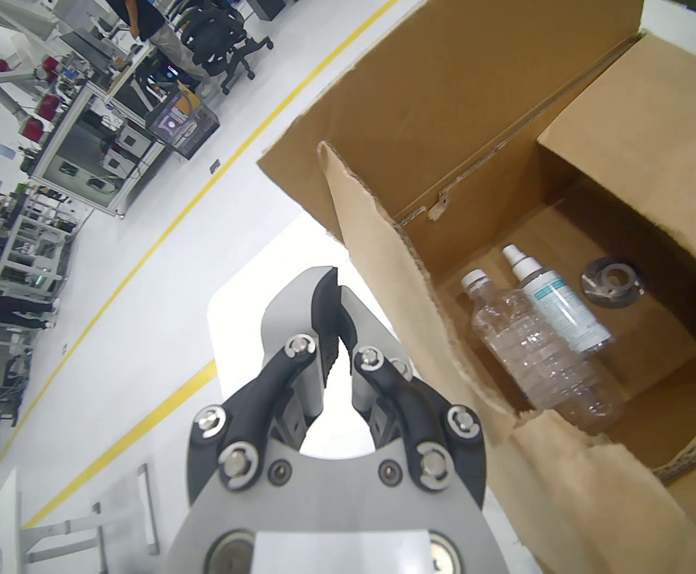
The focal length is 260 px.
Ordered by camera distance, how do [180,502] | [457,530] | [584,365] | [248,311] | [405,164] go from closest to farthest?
[457,530]
[405,164]
[584,365]
[248,311]
[180,502]

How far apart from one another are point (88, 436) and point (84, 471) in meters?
0.256

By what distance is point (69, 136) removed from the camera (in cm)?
241.1

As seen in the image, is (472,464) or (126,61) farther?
(126,61)

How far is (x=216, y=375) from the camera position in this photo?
54.48 inches

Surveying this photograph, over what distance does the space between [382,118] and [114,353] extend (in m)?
2.752

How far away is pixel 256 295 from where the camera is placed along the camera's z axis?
529 mm

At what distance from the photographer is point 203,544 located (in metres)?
0.051

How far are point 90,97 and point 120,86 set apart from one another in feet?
1.525

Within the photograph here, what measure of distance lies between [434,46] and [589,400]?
29.5 cm

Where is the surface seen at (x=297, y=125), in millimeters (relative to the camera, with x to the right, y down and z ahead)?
(-24, -95, 148)

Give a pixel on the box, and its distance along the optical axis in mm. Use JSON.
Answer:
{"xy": [461, 110], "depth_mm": 177}

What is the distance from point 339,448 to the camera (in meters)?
0.359

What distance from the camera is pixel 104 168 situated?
2599mm

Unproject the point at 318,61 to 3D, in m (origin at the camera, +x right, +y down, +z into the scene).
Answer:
(-0.155, -1.729, 1.886)

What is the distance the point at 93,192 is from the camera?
2.624 metres

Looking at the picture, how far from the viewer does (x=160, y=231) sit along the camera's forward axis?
227.5 cm

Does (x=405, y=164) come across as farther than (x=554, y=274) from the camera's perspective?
No
